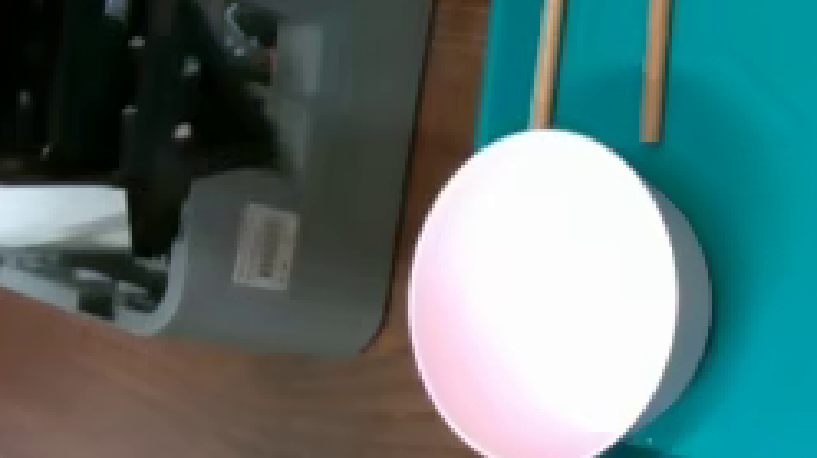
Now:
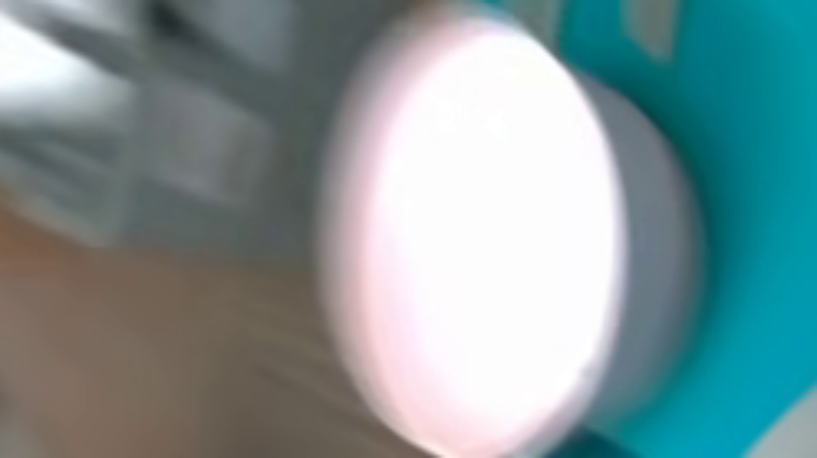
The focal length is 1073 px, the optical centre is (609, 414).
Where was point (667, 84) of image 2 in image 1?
[667, 168]
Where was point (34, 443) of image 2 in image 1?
out of view
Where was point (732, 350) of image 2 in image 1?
[753, 359]
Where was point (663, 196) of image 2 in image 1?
[689, 249]
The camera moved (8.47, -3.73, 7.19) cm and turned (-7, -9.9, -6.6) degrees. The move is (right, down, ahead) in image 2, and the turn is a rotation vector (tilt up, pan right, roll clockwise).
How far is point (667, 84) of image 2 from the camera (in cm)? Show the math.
Same point in image 1: (667, 168)
Lens distortion: small
Without the rotation = (667, 168) rotated by (7, 9.9, 6.6) degrees = (900, 36)
Parallax in x = 900 - 667 = 233 px
Pixels from centre = 900 - 609 = 291 px
Depth = (focal length * move right - pixels from centre * move ahead) / parallax = (1073 * 8.47 - 291 * 7.19) / 233 = (9088.31 - 2092.29) / 233 = 6996.02 / 233 = 30.0 cm
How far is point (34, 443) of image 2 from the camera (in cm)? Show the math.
Same point in image 1: out of view, so can't triangulate
Depth by eye ~ 65.6 cm
